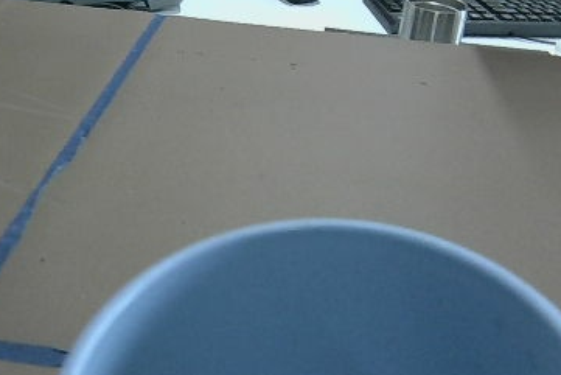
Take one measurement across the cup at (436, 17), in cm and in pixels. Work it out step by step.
Physical span: about 5.7 cm
Edges: (401, 14), (465, 20)
Apparent span = sqrt((465 - 401)^2 + (20 - 14)^2) = 64 px
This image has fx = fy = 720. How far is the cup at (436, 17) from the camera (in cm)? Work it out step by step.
Depth = focal length * physical span / apparent span = 720 * 5.7 / 64 = 64.1 cm
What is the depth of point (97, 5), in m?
0.897
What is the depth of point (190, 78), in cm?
53.1
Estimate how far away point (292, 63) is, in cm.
56.7
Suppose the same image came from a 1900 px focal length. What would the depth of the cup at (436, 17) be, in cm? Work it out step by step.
Depth = focal length * physical span / apparent span = 1900 * 5.7 / 64 = 169.2 cm
